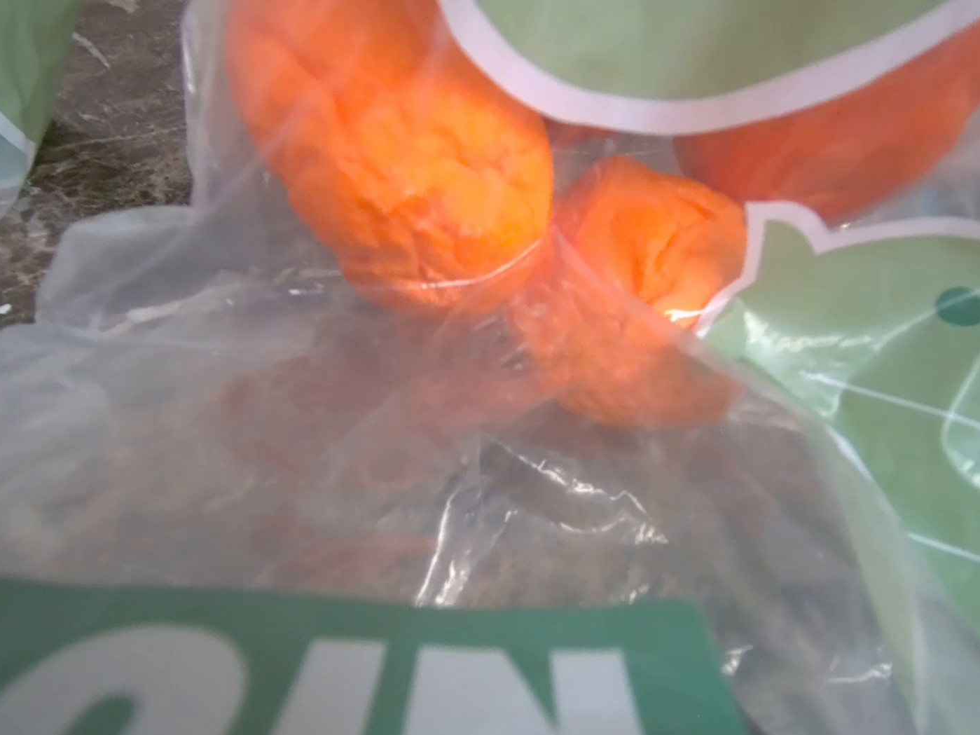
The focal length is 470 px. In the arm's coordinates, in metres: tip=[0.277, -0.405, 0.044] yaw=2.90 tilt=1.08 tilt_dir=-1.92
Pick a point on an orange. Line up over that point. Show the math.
Orange: pixel (410, 159)
Going straight down, the gripper lands at: (504, 702)
Gap right in the picture ≈ -0.035 m
Gap up in the picture ≈ 0.086 m
Picture right, in the arm's axes = (cos(yaw), sin(yaw)) = (cos(2.90), sin(2.90)) = (-0.971, 0.239)
Picture up, in the arm's axes = (-sin(yaw), cos(yaw)) = (-0.239, -0.971)
Move = gap right · picture right + gap up · picture up = -0.035 · (-0.971, 0.239) + 0.086 · (-0.239, -0.971) = (0.013, -0.092) m
Goal = tip + move = (0.277, -0.405) + (0.013, -0.092) = (0.290, -0.497) m
Distance to move = √(0.013² + (-0.092)²) = 0.093 m
Lined up to begin with (within 0.02 m)? 0.093 ≥ 0.02, so no
